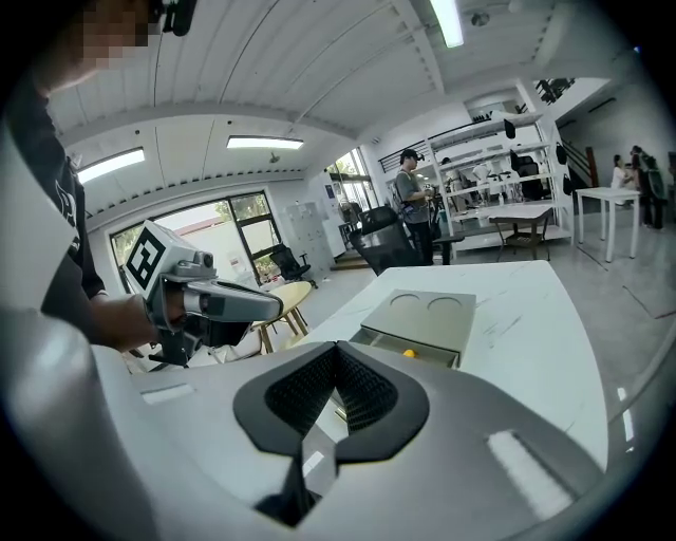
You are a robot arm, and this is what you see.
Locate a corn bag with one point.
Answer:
corn bag not visible
Does this frame include the box? Reply YES or NO.
Answer:
YES
